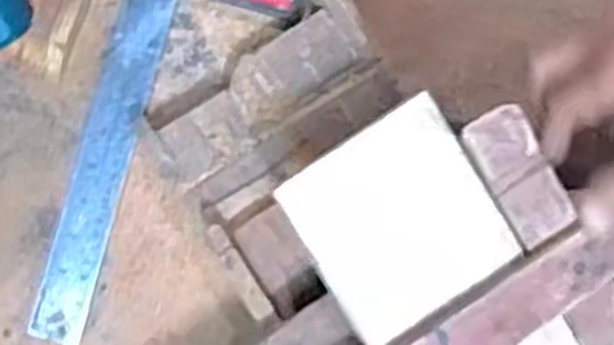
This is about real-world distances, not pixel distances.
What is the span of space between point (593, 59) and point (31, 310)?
1.342 feet

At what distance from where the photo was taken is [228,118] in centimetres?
62.2

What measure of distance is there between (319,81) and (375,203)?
13.2 centimetres

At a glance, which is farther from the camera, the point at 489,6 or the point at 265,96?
the point at 489,6

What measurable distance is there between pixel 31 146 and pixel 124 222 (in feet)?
0.282

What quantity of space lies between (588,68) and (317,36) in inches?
7.81

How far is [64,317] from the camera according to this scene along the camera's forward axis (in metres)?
0.643

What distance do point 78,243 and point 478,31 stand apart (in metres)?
0.796

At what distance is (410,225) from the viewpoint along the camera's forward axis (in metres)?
0.535

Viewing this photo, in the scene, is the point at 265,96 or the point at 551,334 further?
the point at 265,96

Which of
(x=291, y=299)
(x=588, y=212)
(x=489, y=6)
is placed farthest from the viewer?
(x=489, y=6)

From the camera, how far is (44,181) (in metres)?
0.650

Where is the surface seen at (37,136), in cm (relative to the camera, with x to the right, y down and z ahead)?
(-19.2, -2.5, 64.8)

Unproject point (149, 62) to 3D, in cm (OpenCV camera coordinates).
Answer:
(-11.4, -7.9, 65.4)

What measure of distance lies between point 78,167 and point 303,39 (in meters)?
0.185

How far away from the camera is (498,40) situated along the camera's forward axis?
4.221 feet

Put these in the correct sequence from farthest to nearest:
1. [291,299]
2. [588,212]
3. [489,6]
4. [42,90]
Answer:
[489,6] > [42,90] > [291,299] > [588,212]

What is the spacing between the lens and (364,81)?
0.636 meters

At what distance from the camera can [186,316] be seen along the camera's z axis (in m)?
0.651

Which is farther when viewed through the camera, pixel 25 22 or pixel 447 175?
pixel 25 22

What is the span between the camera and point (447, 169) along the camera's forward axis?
1.744 feet

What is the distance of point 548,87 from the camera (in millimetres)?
519

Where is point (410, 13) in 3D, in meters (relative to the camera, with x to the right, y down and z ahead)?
(0.145, -0.224, 1.289)
